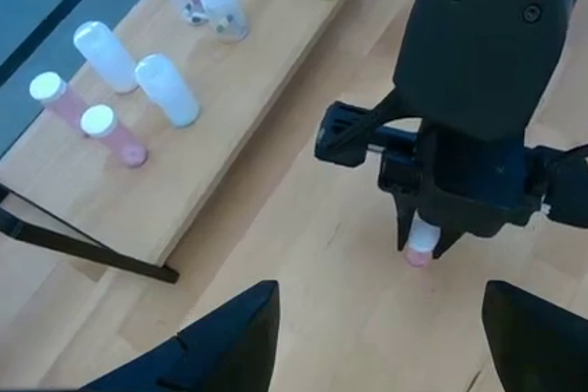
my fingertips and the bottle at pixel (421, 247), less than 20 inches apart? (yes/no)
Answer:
yes
